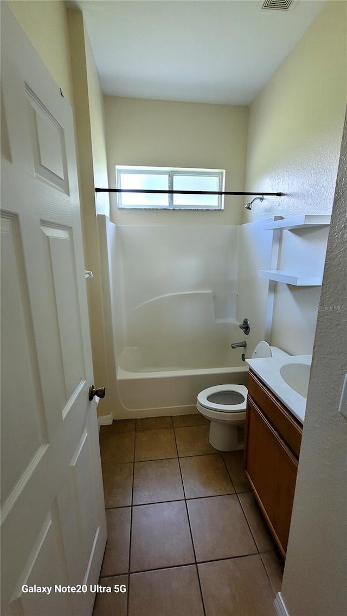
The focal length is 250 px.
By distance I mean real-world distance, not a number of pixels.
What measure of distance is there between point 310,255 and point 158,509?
5.83 feet

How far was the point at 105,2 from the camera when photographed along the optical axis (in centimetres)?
138

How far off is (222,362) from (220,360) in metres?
0.03

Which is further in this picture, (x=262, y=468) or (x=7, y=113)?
(x=262, y=468)

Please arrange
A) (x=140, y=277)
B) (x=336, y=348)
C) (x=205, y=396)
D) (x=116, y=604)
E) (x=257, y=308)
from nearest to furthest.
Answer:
(x=336, y=348), (x=116, y=604), (x=205, y=396), (x=257, y=308), (x=140, y=277)

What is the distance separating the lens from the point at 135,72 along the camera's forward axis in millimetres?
1918

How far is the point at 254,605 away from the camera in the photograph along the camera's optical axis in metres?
1.06

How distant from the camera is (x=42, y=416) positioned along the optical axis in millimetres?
636

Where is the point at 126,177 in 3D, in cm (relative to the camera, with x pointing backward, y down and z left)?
(-251, -130, 47)

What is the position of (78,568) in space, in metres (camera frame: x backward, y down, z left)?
(-0.86, 0.90, 0.33)

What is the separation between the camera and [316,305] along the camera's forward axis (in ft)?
5.01

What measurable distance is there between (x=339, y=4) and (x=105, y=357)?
253 cm

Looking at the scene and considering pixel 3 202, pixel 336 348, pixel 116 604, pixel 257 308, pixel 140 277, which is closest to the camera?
pixel 3 202

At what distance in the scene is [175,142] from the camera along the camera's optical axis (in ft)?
7.85

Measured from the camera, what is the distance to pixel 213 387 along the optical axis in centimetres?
200

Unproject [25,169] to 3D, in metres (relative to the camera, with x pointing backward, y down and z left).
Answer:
(-0.56, -0.31, 0.33)

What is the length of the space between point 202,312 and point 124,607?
7.13 ft

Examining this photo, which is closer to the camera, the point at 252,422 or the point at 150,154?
the point at 252,422

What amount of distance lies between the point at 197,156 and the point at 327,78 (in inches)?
49.9

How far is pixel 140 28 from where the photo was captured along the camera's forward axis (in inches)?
60.4

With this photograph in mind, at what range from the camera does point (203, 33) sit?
1.56m

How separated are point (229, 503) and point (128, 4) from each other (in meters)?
2.89

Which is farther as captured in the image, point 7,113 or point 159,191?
point 159,191
